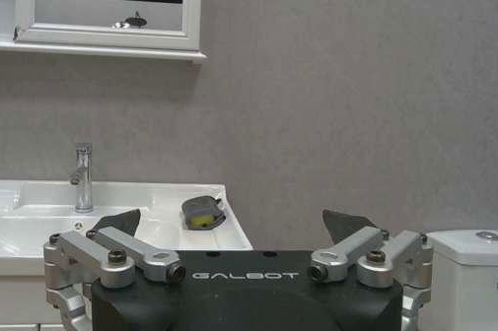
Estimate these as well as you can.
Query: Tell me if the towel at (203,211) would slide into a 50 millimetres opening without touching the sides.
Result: no
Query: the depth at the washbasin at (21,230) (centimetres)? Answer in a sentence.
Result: The depth of the washbasin at (21,230) is 99.4 centimetres.
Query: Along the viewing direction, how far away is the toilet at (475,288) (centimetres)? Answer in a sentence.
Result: Looking through the camera, the toilet at (475,288) is about 111.5 centimetres away.
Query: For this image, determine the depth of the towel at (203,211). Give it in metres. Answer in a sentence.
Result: The camera is separated from the towel at (203,211) by 0.976 metres.
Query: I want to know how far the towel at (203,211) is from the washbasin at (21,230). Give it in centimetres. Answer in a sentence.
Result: Between the towel at (203,211) and the washbasin at (21,230), the distance is 47.8 centimetres.
